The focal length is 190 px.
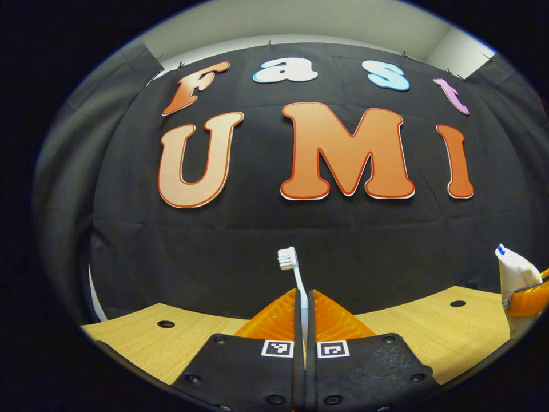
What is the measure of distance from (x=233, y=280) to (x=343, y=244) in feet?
1.11

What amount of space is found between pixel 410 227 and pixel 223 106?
0.76 meters

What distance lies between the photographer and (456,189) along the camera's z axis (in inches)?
16.03

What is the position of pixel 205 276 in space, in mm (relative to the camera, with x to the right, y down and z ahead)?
(-220, 237, 494)

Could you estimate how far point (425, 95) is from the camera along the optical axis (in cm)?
45.6

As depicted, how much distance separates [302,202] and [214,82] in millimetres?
664

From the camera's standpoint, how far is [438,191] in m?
0.43

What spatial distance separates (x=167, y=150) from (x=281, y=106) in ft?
1.38

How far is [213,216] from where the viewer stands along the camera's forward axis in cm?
49.7

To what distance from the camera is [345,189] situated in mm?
463

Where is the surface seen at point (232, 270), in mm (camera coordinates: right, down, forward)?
(-126, 208, 485)

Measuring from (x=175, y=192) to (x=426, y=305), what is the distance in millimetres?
934

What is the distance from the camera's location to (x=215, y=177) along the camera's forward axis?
501 millimetres

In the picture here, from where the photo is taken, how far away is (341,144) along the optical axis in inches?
18.55

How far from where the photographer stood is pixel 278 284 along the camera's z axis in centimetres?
47.2

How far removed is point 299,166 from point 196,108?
1.567 feet

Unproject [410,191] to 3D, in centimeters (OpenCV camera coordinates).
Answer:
(41.1, -5.2, 44.2)

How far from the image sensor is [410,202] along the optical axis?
44.1cm
